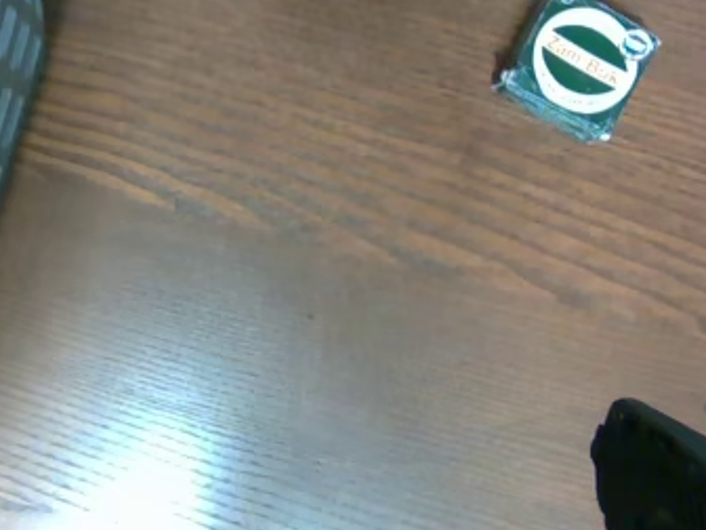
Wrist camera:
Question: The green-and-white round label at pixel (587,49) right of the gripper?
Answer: Yes

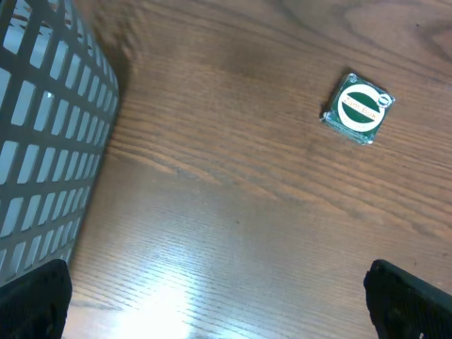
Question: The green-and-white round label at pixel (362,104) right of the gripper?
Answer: Yes

